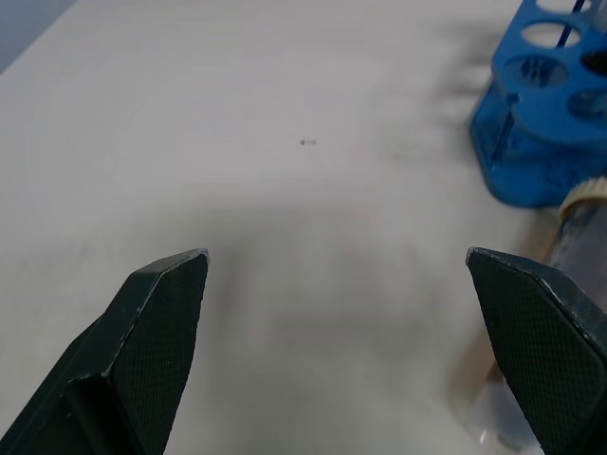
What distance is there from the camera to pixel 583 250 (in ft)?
0.479

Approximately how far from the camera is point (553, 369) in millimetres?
67

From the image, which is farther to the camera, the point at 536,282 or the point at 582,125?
the point at 582,125

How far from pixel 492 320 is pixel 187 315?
0.072 m

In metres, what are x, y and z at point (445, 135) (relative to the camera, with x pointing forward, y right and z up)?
(0.225, 0.086, 0.057)

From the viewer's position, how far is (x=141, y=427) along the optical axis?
0.063 meters

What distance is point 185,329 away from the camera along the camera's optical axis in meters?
0.085

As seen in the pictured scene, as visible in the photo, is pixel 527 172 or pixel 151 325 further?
pixel 527 172

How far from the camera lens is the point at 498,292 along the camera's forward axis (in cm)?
8.7

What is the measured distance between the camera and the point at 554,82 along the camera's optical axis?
18.7cm

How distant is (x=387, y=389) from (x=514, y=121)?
5.55 inches

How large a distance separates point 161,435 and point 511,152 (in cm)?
19.9

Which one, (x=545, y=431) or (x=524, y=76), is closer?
(x=545, y=431)

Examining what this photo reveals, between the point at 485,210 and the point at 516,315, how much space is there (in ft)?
0.405

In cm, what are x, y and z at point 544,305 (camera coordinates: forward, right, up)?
(7.0, 4.5, -1.4)

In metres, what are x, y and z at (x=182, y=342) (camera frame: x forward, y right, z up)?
(0.082, -0.026, -0.025)

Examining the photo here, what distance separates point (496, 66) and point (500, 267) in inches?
6.13

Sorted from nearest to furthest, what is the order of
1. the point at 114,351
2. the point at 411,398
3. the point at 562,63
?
the point at 114,351
the point at 411,398
the point at 562,63

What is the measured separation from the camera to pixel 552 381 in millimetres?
67

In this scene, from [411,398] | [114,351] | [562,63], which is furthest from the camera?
[562,63]

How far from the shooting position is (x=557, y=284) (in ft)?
0.233

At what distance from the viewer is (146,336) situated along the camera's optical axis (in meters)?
0.066

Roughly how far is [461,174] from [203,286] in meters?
0.163
